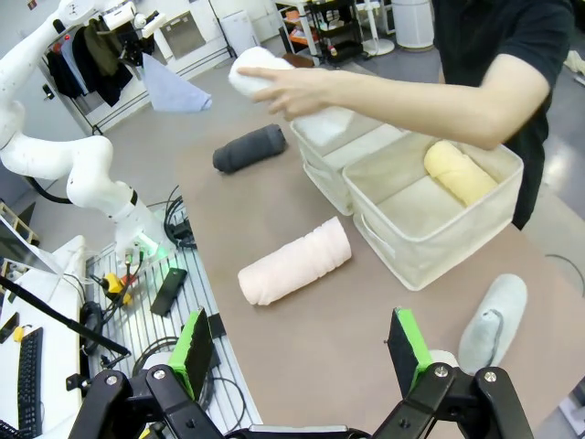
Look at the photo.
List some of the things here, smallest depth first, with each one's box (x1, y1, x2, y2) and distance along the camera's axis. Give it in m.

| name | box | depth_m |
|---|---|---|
| yellow rolled towel | [424, 141, 497, 207] | 0.626 |
| cream fabric storage bin | [343, 133, 524, 291] | 0.632 |
| cream fabric storage bin | [291, 114, 403, 216] | 0.645 |
| dark gray rolled towel | [213, 124, 286, 174] | 0.872 |
| white trash can | [392, 0, 434, 49] | 2.565 |
| black jacket | [47, 51, 83, 98] | 3.191 |
| black jacket | [73, 28, 133, 106] | 3.460 |

